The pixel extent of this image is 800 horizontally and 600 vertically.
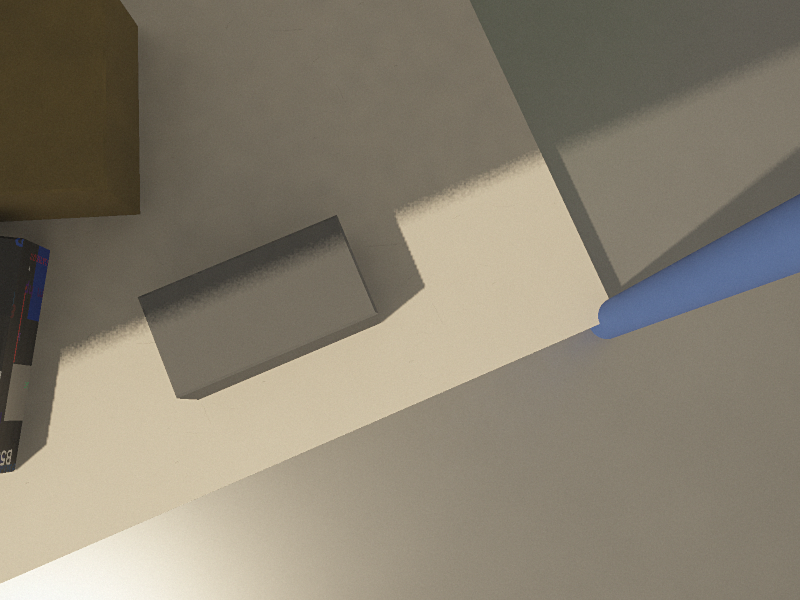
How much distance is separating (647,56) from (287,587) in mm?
233

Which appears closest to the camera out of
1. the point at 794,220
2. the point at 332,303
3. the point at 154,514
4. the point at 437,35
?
the point at 794,220

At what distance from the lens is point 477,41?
0.304 meters

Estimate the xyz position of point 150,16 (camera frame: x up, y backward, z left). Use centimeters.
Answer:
(10.2, -30.6, 9.0)

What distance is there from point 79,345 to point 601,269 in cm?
18.5

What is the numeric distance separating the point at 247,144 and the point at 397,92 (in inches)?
2.21

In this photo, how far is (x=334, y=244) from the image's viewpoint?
264 mm

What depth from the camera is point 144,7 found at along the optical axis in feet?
1.004

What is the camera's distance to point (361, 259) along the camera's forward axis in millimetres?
294

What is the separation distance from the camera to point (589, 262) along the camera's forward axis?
11.54 inches

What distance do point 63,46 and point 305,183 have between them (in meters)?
0.088

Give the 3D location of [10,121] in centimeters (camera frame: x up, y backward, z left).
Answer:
(5.5, -26.4, 12.1)

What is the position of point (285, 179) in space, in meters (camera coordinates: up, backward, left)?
(0.042, -0.297, 0.040)

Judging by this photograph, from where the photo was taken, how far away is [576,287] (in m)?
0.292

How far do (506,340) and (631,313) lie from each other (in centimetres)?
5.1

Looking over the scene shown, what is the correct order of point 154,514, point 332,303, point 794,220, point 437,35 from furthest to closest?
1. point 437,35
2. point 154,514
3. point 332,303
4. point 794,220

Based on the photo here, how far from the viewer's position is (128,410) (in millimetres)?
287

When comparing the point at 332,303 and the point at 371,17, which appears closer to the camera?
the point at 332,303

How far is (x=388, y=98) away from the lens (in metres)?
0.301

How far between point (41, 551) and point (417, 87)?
203mm

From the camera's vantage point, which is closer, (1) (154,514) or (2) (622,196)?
(1) (154,514)

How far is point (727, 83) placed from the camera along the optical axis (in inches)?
12.48

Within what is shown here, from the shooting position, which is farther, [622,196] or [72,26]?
[622,196]
